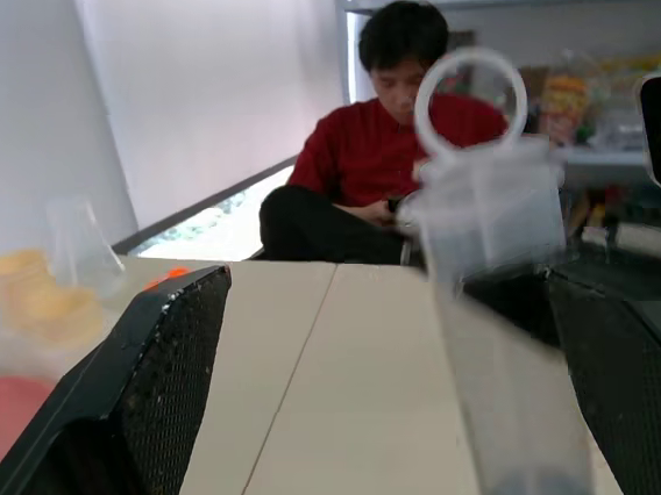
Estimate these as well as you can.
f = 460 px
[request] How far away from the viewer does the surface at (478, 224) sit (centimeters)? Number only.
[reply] 12.3
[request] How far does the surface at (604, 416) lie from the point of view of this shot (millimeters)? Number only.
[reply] 78
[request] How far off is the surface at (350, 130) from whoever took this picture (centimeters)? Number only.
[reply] 110.8
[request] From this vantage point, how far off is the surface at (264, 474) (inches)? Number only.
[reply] 12.9
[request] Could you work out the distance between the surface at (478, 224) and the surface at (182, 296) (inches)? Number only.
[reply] 3.1
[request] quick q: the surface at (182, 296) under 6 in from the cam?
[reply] Yes
